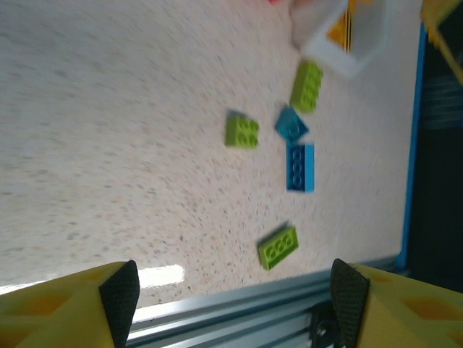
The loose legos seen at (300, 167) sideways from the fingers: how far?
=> right by 3.3 inches
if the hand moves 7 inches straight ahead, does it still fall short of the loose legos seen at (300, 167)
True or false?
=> true
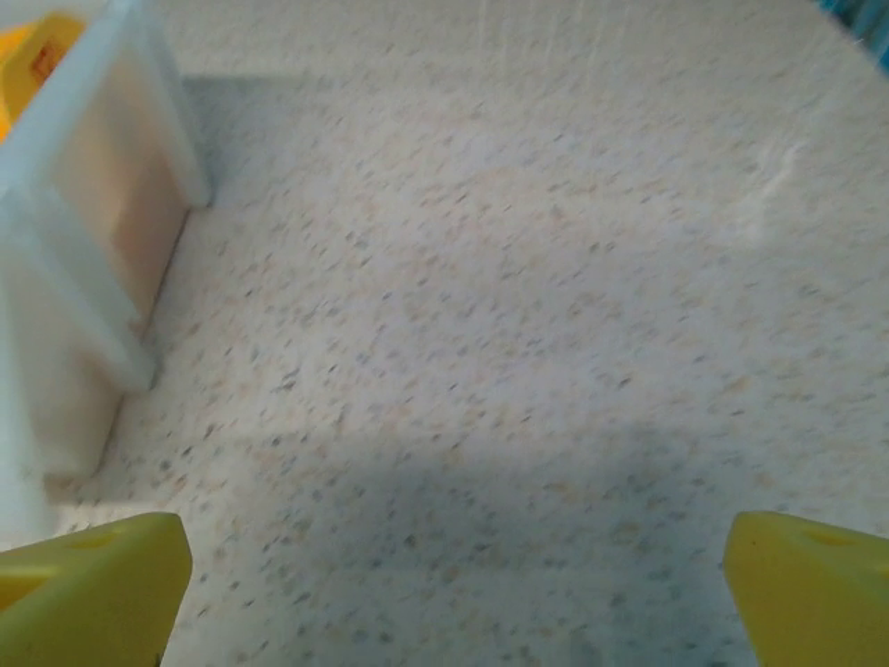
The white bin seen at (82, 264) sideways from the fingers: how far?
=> left by 3.7 inches
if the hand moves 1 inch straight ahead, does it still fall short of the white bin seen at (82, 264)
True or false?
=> true
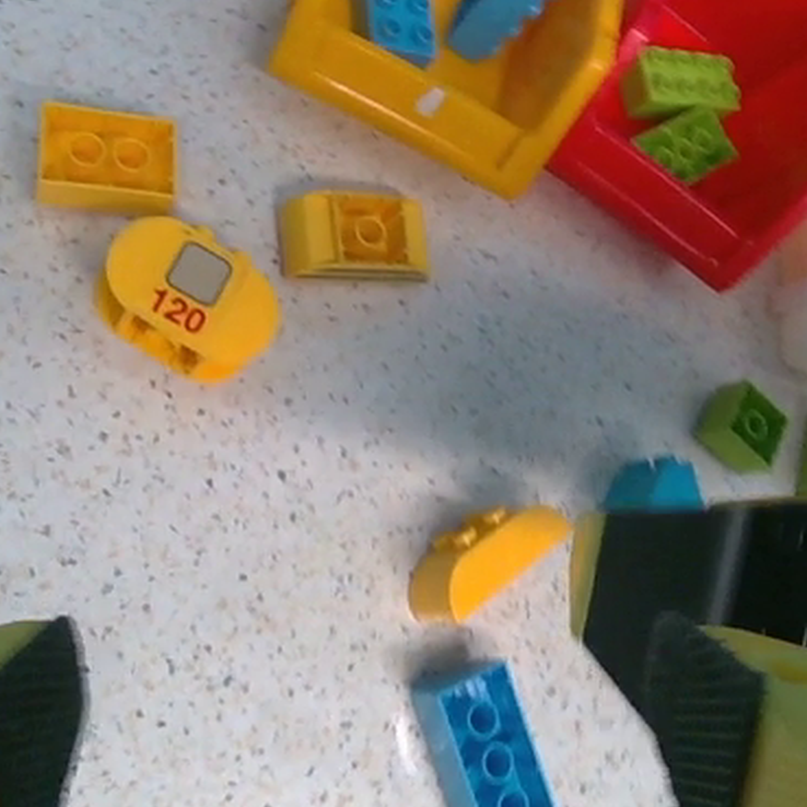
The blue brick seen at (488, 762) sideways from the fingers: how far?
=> right by 1.8 inches
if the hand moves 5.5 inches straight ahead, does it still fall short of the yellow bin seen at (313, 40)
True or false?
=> true
